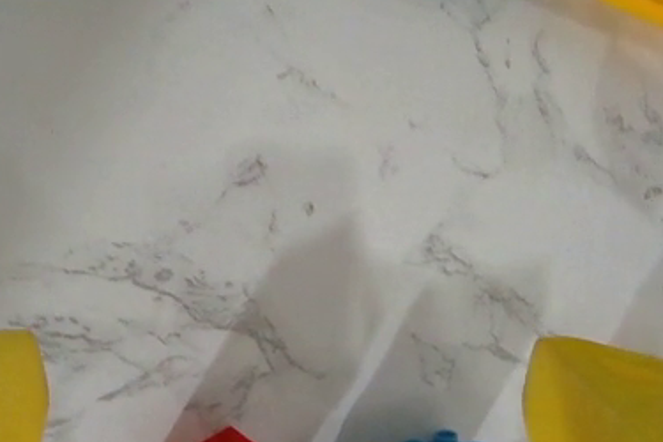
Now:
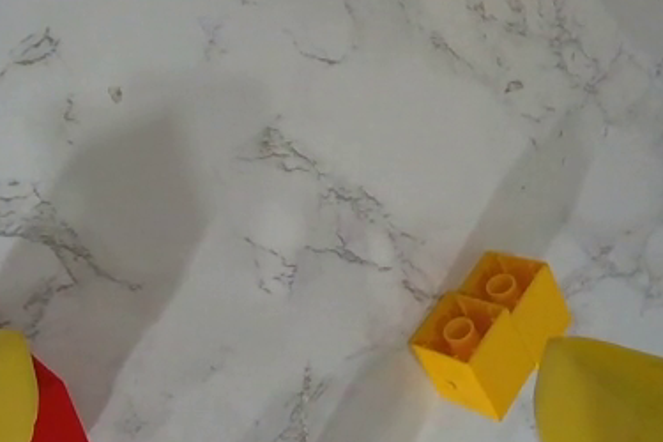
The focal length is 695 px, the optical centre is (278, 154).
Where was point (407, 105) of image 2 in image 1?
[553, 212]
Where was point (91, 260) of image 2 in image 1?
[285, 351]
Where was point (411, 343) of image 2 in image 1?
hidden
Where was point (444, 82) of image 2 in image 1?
[587, 190]
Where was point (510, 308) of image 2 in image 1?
hidden
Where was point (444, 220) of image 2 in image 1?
[589, 320]
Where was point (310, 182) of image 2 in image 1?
[467, 284]
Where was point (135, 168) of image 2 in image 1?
[322, 272]
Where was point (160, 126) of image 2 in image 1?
[342, 235]
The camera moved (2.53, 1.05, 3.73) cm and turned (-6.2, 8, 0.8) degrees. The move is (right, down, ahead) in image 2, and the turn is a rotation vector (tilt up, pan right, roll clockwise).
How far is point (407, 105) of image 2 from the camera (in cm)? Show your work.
Match in image 1: (553, 212)
Lens distortion: small
Corrected for the turn = (553, 212) rotated by (6.2, -8, -0.8) degrees = (446, 133)
Parallax in x = 446 - 407 = 39 px
Pixels from centre = 446 - 278 = 168 px
Depth = (focal length · move right - pixels from centre · move ahead) / parallax = (695 · 2.53 - 168 · 3.73) / 39 = (1758.35 - 626.64) / 39 = 1131.71 / 39 = 29.0 cm
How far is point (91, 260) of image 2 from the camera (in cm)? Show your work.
Match in image 1: (285, 351)
Lens distortion: small
Corrected for the turn = (285, 351) rotated by (6.2, -8, -0.8) degrees = (191, 274)
Parallax in x = 191 - 91 = 100 px
Pixels from centre = 191 - 278 = -87 px
Depth = (focal length · move right - pixels from centre · move ahead) / parallax = (695 · 2.53 - (-87) · 3.73) / 100 = (1758.35 - (-324.51)) / 100 = 2082.86 / 100 = 20.8 cm
